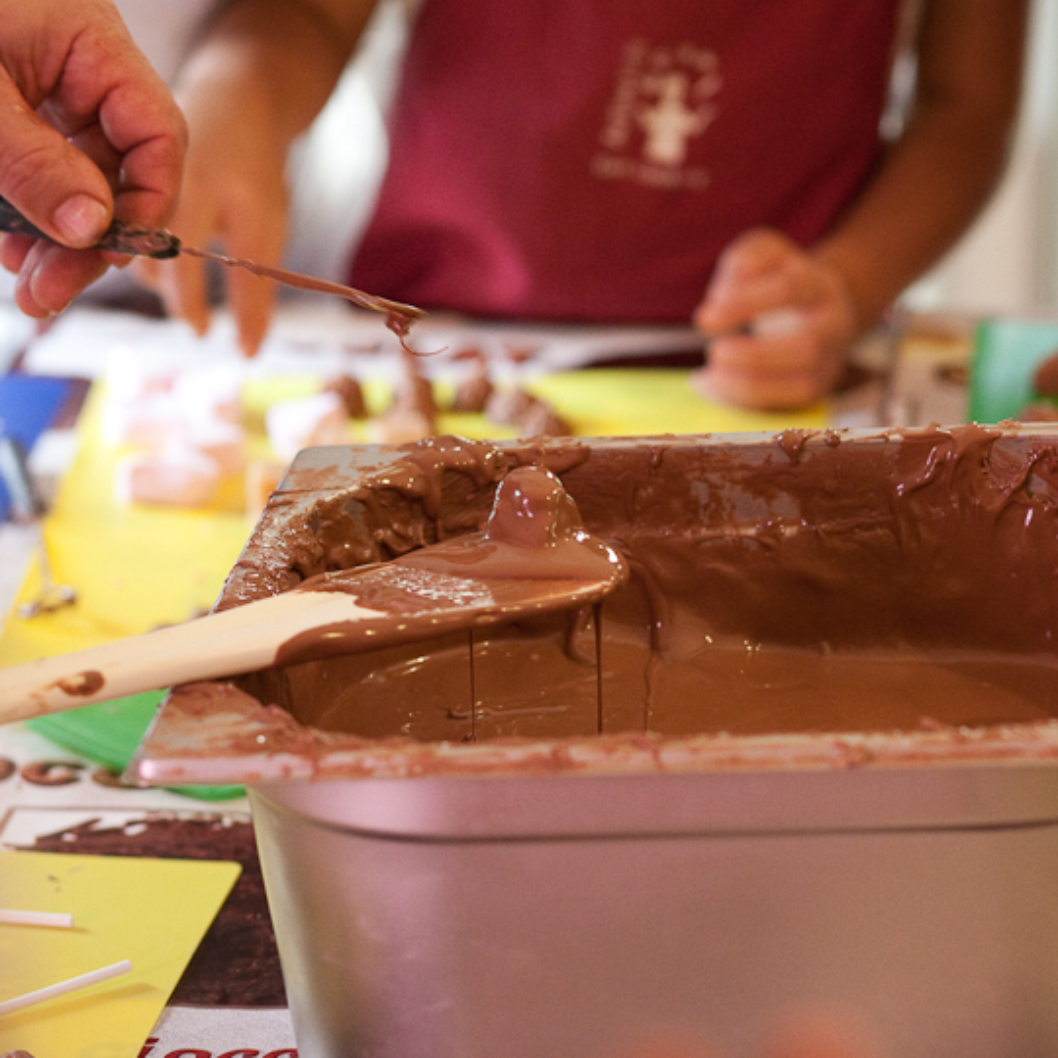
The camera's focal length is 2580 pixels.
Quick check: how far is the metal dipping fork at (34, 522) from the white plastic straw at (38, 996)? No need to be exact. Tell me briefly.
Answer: Roughly 14 inches in a straight line.
